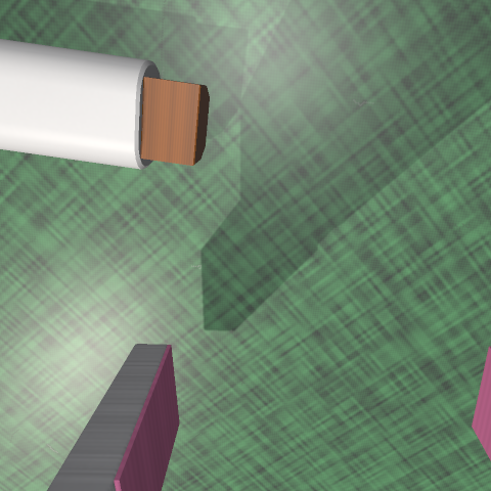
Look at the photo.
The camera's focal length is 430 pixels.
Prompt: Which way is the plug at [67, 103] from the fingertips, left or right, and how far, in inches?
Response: 2.0 inches left

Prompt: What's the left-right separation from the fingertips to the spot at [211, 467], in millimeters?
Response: 30 millimeters left

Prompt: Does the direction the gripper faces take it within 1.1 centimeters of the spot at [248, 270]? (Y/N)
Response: N

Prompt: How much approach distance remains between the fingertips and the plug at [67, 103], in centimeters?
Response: 0.6 centimeters

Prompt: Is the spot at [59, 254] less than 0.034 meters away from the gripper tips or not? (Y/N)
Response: N

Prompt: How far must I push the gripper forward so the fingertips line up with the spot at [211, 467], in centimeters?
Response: 1.8 centimeters

